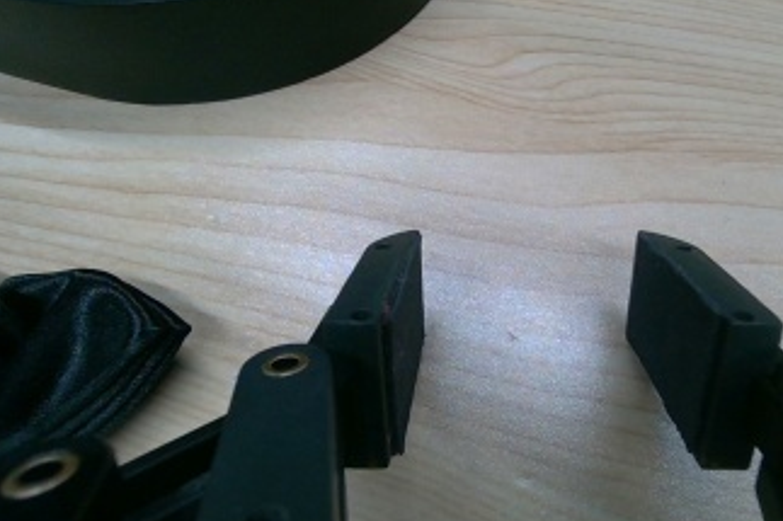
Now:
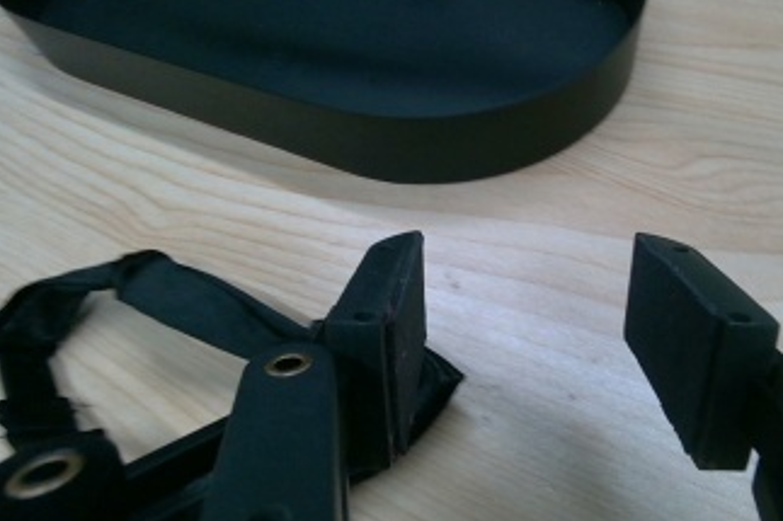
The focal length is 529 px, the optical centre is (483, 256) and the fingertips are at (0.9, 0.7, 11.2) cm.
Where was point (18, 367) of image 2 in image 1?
out of view
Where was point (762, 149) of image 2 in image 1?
[591, 40]
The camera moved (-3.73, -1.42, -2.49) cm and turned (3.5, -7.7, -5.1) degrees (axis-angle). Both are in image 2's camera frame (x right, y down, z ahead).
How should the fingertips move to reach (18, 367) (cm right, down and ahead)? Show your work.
Same point in image 1: out of view, so can't triangulate
Depth by eye ≈ 14.5 cm
Right of the camera ≈ -12.9 cm
Down from the camera ≈ 3.1 cm
From the fingertips = (right, down, depth) − fingertips = (-12.9, 3.1, 14.5) − (0.9, 0.7, 11.2) = (-13.8, 2.4, 3.3) cm
Between the fingers? no
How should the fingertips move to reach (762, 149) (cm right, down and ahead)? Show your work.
Same point in image 1: (591, 40)
Lens distortion: small
Corrected for the turn = (591, 40) rotated by (-3.5, 7.7, 5.1) degrees = (682, 83)
Disparity in x = 682 − 762 = -80 px
Pixels from centre = 682 − 483 = 199 px
Depth = (focal length × move right − pixels from centre × move ahead) ÷ disparity = (529 × (-3.73) − 199 × (-2.49)) ÷ (-80) = (-1973.17 − (-495.51)) ÷ (-80) = -1477.66 ÷ (-80) = 18.5 cm
Right of the camera = (x − centre x) × depth ÷ focal length = (762 − 483) × 18.5 ÷ 529 = 9.8 cm
Down from the camera = (y − centre y) × depth ÷ focal length = (149 − 256) × 18.5 ÷ 529 = -3.7 cm
From the fingertips = (right, down, depth) − fingertips = (9.8, -3.7, 18.5) − (0.9, 0.7, 11.2) = (8.9, -4.4, 7.3) cm
Between the fingers? no
